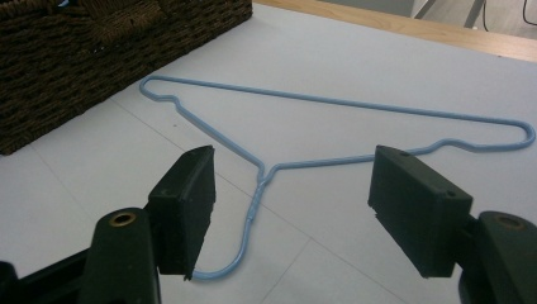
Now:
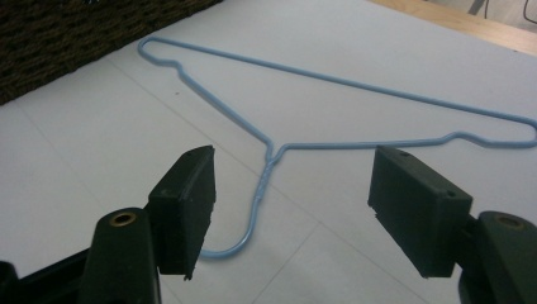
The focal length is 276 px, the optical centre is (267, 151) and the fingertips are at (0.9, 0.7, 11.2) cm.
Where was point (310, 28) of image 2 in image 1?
[299, 54]
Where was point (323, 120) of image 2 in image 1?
[313, 139]
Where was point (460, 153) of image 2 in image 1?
[449, 160]
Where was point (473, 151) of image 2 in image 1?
[462, 157]
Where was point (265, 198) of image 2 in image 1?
[257, 218]
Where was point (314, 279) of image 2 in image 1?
[307, 295]
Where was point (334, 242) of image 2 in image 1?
[326, 257]
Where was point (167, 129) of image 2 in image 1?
[166, 159]
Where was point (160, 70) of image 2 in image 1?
[159, 105]
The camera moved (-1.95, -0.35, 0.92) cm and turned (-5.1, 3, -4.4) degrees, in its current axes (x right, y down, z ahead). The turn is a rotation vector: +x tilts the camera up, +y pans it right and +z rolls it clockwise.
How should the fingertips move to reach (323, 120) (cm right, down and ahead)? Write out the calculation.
Match in image 1: (313, 139)
Lens distortion: small
Without the rotation = (313, 139) rotated by (5.1, -3, 4.4) degrees = (300, 117)
Shift in x = 300 − 323 = -23 px
Pixels from centre = 300 − 267 = 33 px
Depth = (focal length × move right − pixels from centre × move ahead) / shift = (276 × (-1.95) − 33 × 0.92) / (-23) = (-538.2 − 30.36) / (-23) = -568.56 / (-23) = 24.7 cm
Right of the camera = (x − centre x) × depth / focal length = (323 − 267) × 24.7 / 276 = 5.0 cm
Down from the camera = (y − centre y) × depth / focal length = (120 − 151) × 24.7 / 276 = -2.8 cm
From the fingertips = (right, down, depth) − fingertips = (5.0, -2.8, 24.7) − (0.9, 0.7, 11.2) = (4.1, -3.5, 13.5) cm
Between the fingers? no
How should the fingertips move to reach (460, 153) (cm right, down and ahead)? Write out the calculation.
Match in image 1: (449, 160)
Lens distortion: small
Without the rotation = (449, 160) rotated by (5.1, -3, 4.4) degrees = (429, 148)
Shift in x = 429 − 460 = -31 px
Pixels from centre = 429 − 267 = 162 px
Depth = (focal length × move right − pixels from centre × move ahead) / shift = (276 × (-1.95) − 162 × 0.92) / (-31) = (-538.2 − 149.04) / (-31) = -687.24 / (-31) = 22.2 cm
Right of the camera = (x − centre x) × depth / focal length = (460 − 267) × 22.2 / 276 = 15.5 cm
Down from the camera = (y − centre y) × depth / focal length = (153 − 151) × 22.2 / 276 = 0.2 cm
From the fingertips = (right, down, depth) − fingertips = (15.5, 0.2, 22.2) − (0.9, 0.7, 11.2) = (14.6, -0.5, 11.0) cm
Between the fingers? no
